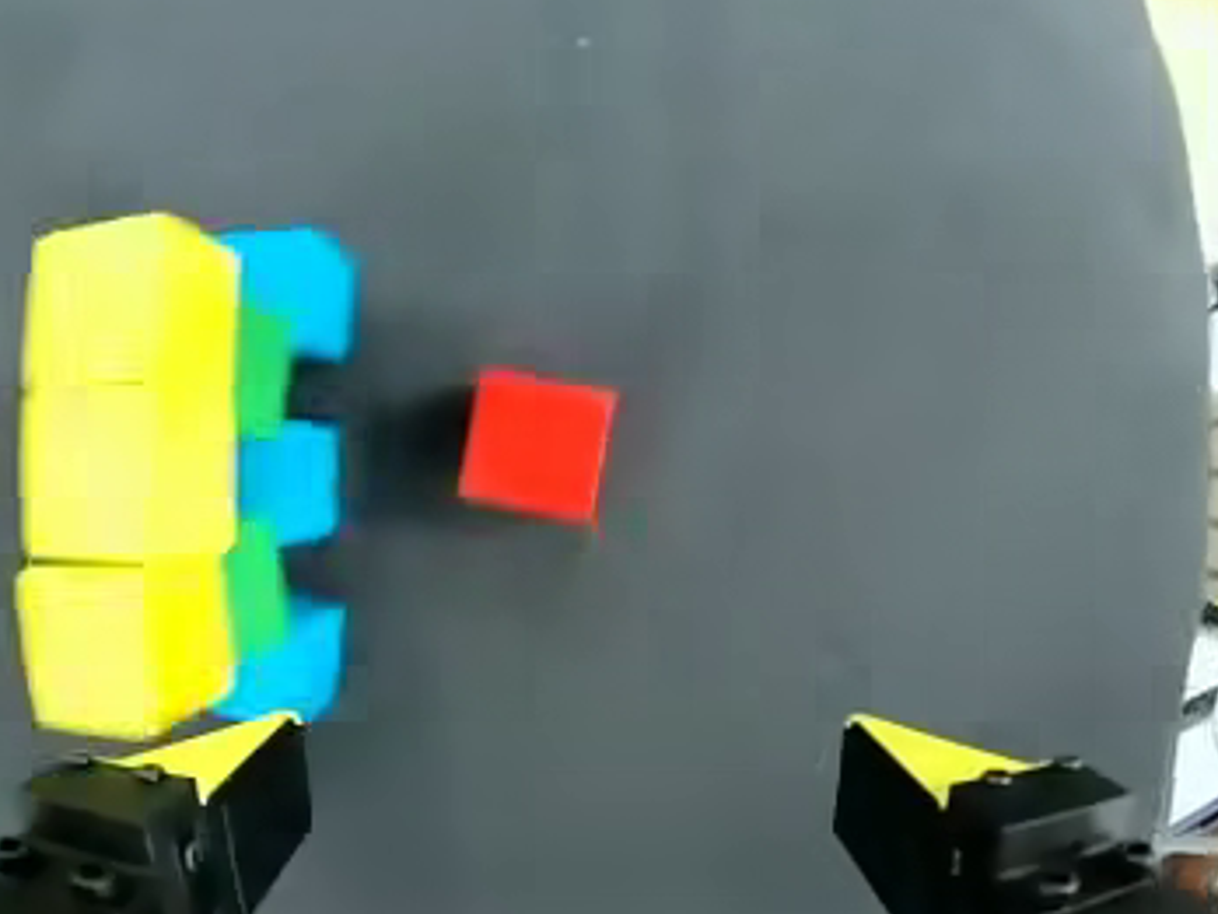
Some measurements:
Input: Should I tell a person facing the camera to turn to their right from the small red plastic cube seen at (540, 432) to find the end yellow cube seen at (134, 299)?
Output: yes
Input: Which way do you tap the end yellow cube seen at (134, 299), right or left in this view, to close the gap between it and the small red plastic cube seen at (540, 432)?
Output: right
